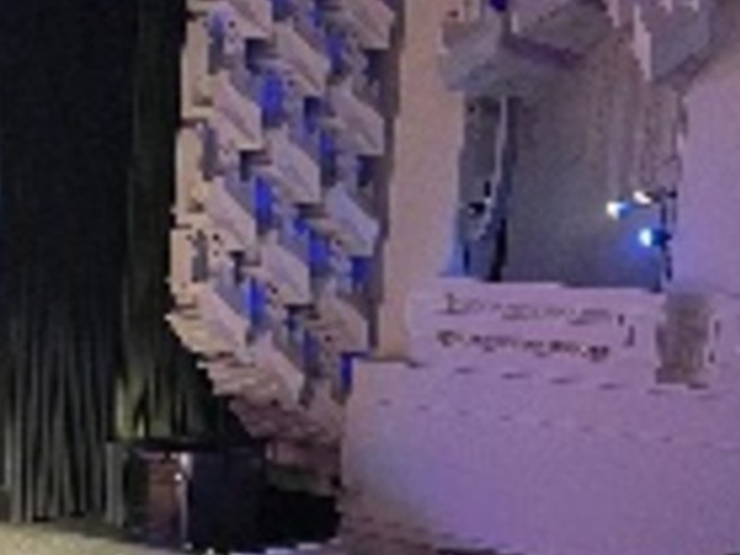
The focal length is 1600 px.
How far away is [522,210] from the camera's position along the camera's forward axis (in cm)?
1497

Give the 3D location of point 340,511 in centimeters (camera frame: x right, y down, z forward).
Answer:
(-27, 218, 1484)

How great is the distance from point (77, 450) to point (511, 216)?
4646 millimetres

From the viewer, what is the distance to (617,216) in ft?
47.3

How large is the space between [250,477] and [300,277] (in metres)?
1.86

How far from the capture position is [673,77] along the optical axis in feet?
43.7

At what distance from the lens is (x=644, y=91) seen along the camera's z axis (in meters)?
14.3

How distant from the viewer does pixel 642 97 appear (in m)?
14.3

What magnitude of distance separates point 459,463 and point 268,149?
11.0 feet

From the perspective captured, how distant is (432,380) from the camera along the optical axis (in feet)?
46.3

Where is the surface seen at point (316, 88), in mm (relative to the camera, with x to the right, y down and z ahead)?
(-498, -1688, 14635)

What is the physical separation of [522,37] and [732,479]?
429 centimetres

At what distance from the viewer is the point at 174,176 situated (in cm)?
1509

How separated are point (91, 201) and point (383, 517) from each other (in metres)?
4.02

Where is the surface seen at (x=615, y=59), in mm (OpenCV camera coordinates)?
(2116, -1881, 14489)

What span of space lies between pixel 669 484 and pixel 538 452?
1234mm

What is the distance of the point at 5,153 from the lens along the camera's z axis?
46.9 ft

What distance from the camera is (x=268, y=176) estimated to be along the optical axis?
14804 mm
